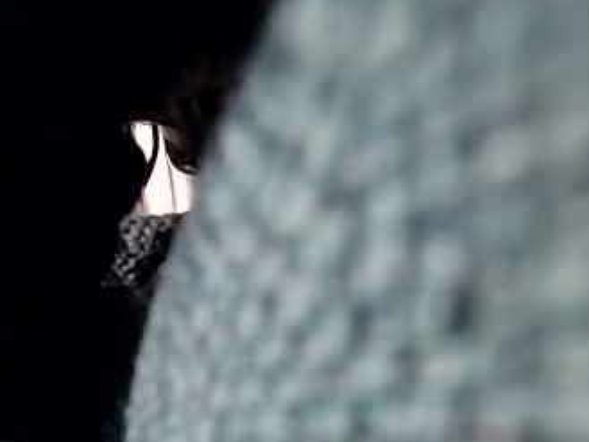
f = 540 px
1. More than 0.1 m between the camera and the spot at pixel (511, 383)? Answer in JSON.
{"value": false}
2. Tell me the distance from the viewpoint to the spot at pixel (346, 210). Answer in m. No need to be exact. Answer in JSON.
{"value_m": 0.07}
3. What's the 3D distance the spot at pixel (462, 346) to the spot at pixel (346, 210)? Answer in m. No need to be exact. Answer in JSON.
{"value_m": 0.02}
4. Quick one: depth of the spot at pixel (546, 416)? Answer in m. No need to be exact. Answer in JSON.
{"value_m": 0.05}
